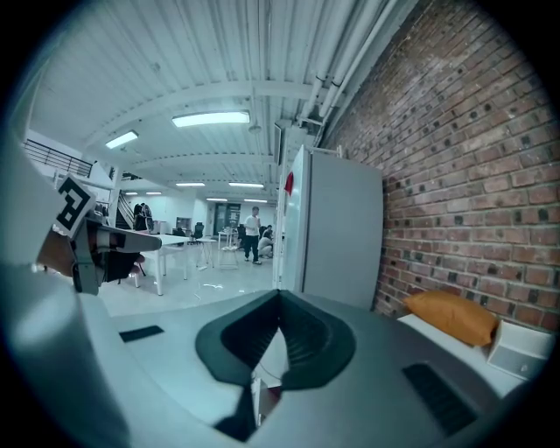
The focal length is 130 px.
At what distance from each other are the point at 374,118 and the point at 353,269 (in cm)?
118.0

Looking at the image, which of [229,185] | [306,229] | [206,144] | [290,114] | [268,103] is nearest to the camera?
[306,229]

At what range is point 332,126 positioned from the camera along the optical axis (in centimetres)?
163.9

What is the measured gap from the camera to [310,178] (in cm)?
65.6

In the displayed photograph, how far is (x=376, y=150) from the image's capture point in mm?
816

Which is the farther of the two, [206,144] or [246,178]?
[246,178]

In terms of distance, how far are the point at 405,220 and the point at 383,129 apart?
2.244ft

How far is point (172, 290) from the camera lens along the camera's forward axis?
1.555 metres

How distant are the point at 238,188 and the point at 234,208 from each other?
69.2 centimetres

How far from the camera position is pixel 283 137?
2.030 meters

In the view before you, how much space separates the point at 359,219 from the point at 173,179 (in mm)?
5718

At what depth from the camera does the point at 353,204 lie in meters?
0.675

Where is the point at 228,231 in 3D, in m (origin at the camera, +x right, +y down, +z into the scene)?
(-1.765, 0.185, 4.122)

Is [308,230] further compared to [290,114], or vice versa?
[290,114]

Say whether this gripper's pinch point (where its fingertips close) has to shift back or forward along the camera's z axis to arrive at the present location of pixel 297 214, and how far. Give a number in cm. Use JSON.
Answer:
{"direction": "forward", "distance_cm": 55.6}

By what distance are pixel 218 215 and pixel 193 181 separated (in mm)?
1462

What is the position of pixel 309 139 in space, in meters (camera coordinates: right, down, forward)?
(0.436, -1.435, 1.952)

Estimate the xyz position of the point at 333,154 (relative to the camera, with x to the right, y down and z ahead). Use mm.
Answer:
(566, -797, 1319)

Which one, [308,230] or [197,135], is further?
[197,135]

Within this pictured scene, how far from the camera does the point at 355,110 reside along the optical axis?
1.019 meters

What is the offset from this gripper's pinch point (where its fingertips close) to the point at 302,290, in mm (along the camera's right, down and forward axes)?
(105, 275, 525)

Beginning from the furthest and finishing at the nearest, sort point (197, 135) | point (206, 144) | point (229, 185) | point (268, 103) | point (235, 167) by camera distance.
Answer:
point (229, 185), point (235, 167), point (206, 144), point (197, 135), point (268, 103)

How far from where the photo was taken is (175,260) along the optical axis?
296.5cm

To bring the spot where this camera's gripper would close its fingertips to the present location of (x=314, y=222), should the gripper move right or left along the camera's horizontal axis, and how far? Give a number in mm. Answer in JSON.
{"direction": "right", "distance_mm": 163}

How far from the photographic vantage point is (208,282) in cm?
212.5

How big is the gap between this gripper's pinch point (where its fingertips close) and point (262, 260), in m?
4.150

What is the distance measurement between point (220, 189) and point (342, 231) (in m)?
4.384
